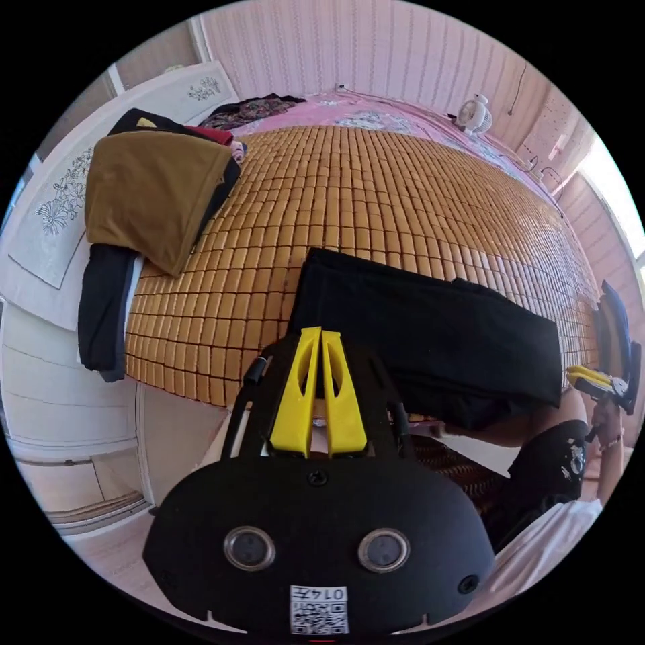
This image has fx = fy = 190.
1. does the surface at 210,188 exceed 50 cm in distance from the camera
No.
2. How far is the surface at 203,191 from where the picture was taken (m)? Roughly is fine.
0.25
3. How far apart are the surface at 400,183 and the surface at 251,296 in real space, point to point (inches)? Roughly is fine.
16
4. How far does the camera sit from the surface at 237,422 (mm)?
64
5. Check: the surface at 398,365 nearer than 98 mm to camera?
No.
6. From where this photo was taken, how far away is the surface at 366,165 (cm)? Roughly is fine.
35
